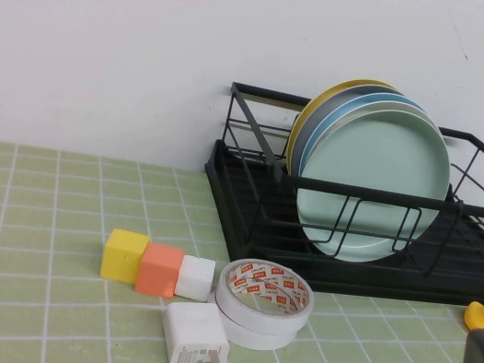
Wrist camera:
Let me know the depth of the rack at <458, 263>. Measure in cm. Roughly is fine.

Approximately 75 cm.

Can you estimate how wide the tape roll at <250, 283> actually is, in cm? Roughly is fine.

The tape roll at <250, 283>: about 9 cm.

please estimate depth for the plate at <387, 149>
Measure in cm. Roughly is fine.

68 cm.

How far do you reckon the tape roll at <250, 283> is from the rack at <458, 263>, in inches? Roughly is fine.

Roughly 13 in in a straight line.

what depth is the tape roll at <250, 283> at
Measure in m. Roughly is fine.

Looks like 0.57 m.

